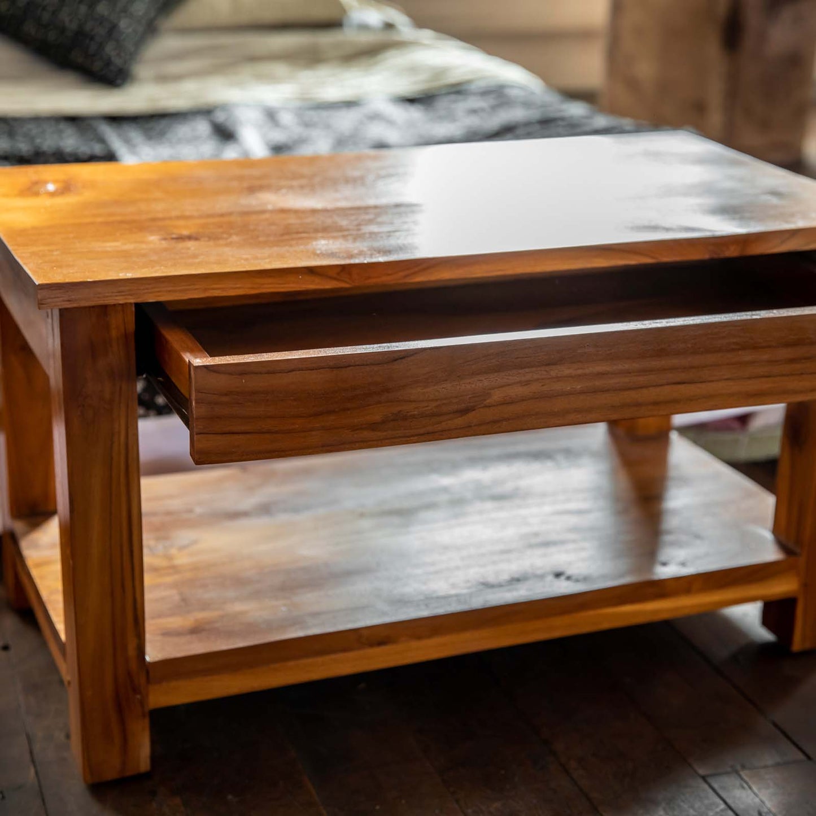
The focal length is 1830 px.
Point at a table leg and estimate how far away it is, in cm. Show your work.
Position in the image: (100, 539)
Edges: (91, 308), (110, 777)
Size in the image = √((110 − 91)² + (777 − 308)²) = 469 px
Physical size ≈ 41.4 cm
Depth = focal length × physical size ÷ size in the image = 1830 × 41.4 ÷ 469 = 161.5 cm
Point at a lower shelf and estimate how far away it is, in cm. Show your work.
Position in the image: (431, 557)
Edges: (42, 597), (768, 516)
Size in the image = √((768 − 42)² + (597 − 516)²) = 731 px
Physical size ≈ 75.3 cm
Depth = focal length × physical size ÷ size in the image = 1830 × 75.3 ÷ 731 = 188.5 cm
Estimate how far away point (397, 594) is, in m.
1.800
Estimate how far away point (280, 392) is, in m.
1.500
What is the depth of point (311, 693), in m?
1.839
